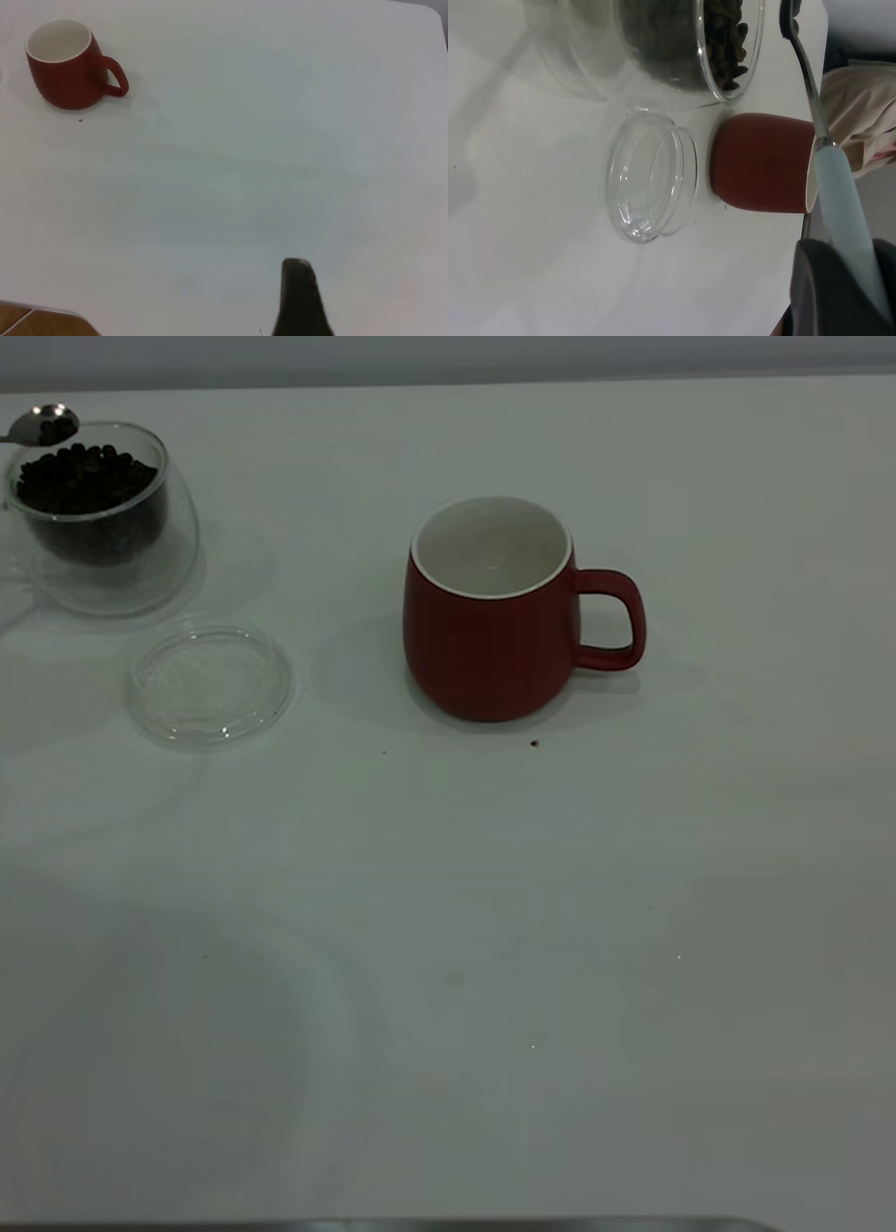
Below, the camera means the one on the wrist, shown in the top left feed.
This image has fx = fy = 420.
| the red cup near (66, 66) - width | 0.090 metres. |
